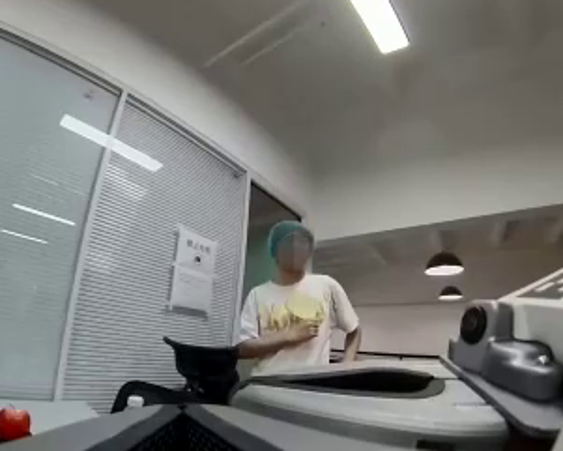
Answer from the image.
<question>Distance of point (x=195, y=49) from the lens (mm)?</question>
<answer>2156 millimeters</answer>
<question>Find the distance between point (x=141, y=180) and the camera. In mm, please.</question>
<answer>1445 millimeters</answer>
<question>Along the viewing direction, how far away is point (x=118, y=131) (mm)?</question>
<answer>1379 millimeters</answer>
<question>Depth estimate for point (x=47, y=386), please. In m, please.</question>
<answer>0.776 meters</answer>
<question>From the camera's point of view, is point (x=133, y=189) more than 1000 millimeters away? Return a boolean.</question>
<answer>true</answer>
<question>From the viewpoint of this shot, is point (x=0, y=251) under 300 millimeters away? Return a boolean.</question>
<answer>false</answer>
